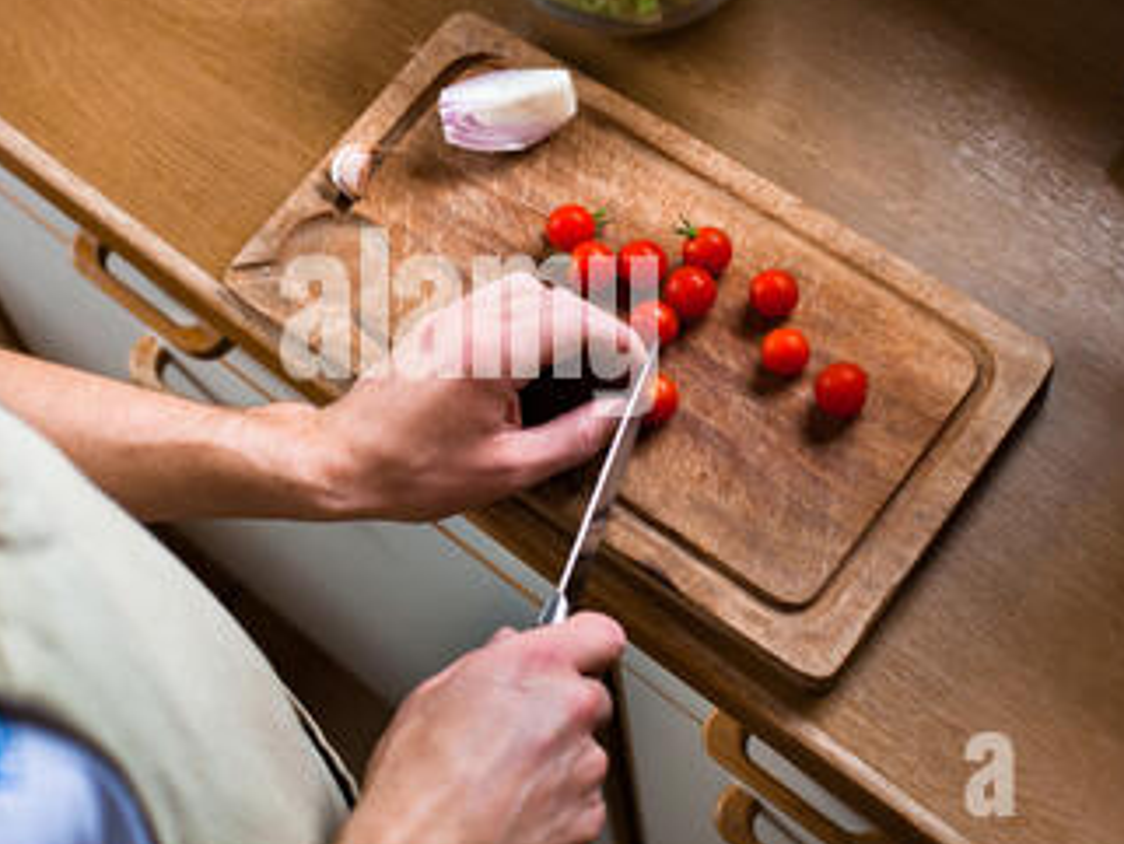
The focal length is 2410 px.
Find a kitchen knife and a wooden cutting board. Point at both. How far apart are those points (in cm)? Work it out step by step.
Kitchen knife: pixel (600, 499), depth ≈ 118.9 cm
Wooden cutting board: pixel (740, 429), depth ≈ 121.8 cm
Difference across the image ≈ 8.0 cm
Depth difference = 121.8 − 118.9 = 2.9 cm
Distance = √(difference across the image² + depth difference²) = √(8.0² + 2.9²) = 8.5 cm
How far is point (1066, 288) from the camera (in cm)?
124.3
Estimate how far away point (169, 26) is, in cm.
137.3
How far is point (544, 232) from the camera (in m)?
1.281
